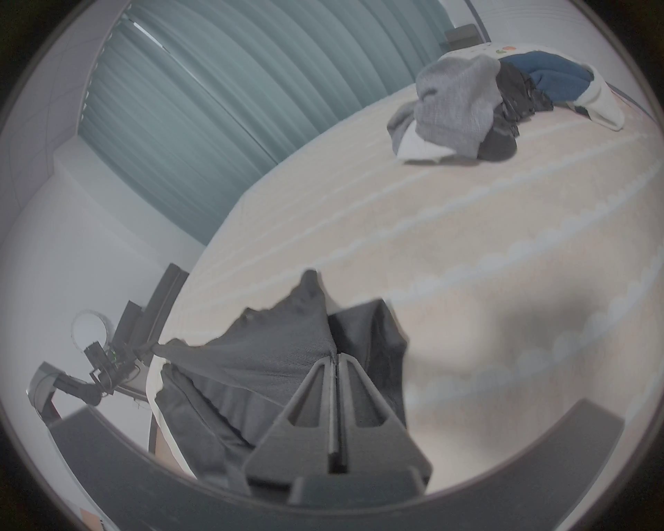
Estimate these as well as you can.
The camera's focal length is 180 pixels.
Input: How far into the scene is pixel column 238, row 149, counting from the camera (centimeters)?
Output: 120.9 centimeters
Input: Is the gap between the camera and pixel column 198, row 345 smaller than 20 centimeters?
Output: No
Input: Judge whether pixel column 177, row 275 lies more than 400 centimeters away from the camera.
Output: No
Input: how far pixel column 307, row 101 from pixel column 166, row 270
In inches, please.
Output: 87.4 inches
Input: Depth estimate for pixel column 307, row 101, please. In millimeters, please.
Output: 952 millimeters
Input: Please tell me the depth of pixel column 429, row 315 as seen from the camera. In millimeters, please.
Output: 119 millimeters
